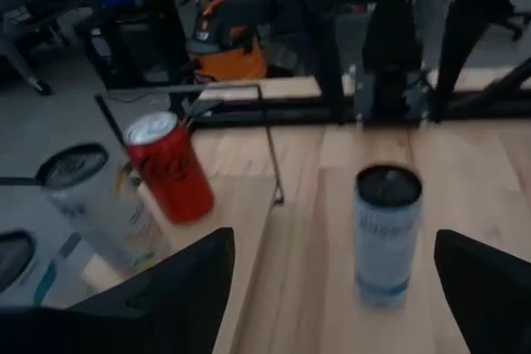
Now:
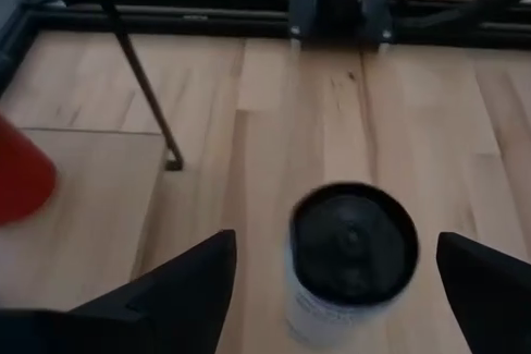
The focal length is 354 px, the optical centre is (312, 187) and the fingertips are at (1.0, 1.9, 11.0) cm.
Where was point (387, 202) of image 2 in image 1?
[409, 174]
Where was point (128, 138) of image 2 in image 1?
[254, 180]
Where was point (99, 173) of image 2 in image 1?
[237, 199]
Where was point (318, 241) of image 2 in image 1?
[371, 190]
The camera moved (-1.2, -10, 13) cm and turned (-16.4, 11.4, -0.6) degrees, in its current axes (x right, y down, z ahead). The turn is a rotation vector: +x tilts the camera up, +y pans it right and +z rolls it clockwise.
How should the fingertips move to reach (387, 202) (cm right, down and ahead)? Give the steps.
In image 1: (409, 174)
Lens distortion: small
Without the rotation = (409, 174) rotated by (16.4, -11.4, 0.6) degrees = (340, 71)
Disparity in y = 71 − 202 = -131 px
Pixels from centre = 71 − 187 = -116 px
Depth = (focal length × move down − pixels from centre × move ahead) / disparity = (354 × (-10) − (-116) × 13) / (-131) = (-3540 − (-1508)) / (-131) = -2032 / (-131) = 15.5 cm
Right of the camera = (x − centre x) × depth / focal length = (387 − 312) × 15.5 / 354 = 3.3 cm
Down from the camera = (y − centre y) × depth / focal length = (202 − 187) × 15.5 / 354 = 0.7 cm
From the fingertips = (right, down, depth) − fingertips = (3.3, 0.7, 15.5) − (1.0, 1.9, 11.0) = (2.3, -1.2, 4.5) cm
Between the fingers? no
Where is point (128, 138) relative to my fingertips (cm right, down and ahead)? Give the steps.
In image 1: (254, 180)
Lens distortion: small
Without the rotation = (254, 180) rotated by (16.4, -11.4, 0.6) degrees = (173, 70)
Disparity in y = 70 − 138 = -68 px
Pixels from centre = 70 − 187 = -117 px
Depth = (focal length × move down − pixels from centre × move ahead) / disparity = (354 × (-10) − (-117) × 13) / (-68) = (-3540 − (-1521)) / (-68) = -2019 / (-68) = 29.7 cm
Right of the camera = (x − centre x) × depth / focal length = (128 − 312) × 29.7 / 354 = -15.4 cm
Down from the camera = (y − centre y) × depth / focal length = (138 − 187) × 29.7 / 354 = -4.1 cm
From the fingertips = (right, down, depth) − fingertips = (-15.4, -4.1, 29.7) − (1.0, 1.9, 11.0) = (-16.4, -6.0, 18.7) cm
Between the fingers? no
